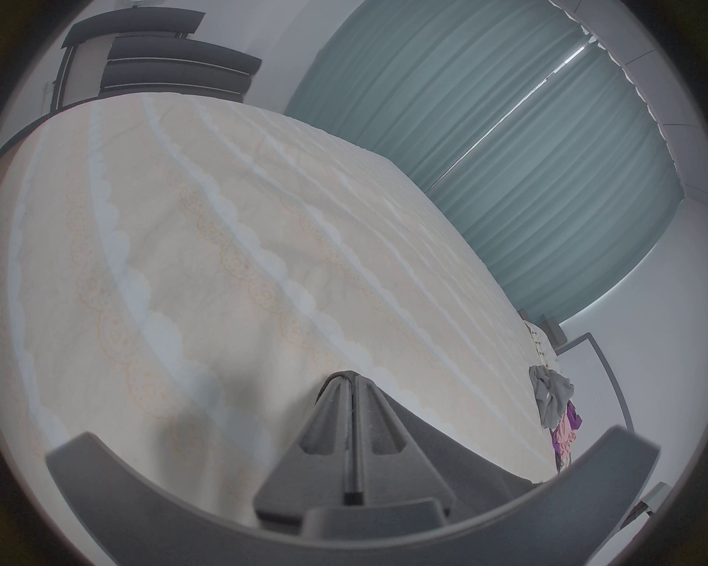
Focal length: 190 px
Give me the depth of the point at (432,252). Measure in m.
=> 0.377 meters
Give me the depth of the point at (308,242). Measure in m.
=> 0.161 meters
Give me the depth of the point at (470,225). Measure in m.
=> 1.305 meters
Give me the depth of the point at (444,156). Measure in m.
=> 1.181 meters
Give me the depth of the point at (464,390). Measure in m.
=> 0.184 meters
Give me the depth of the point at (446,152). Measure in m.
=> 1.159 meters
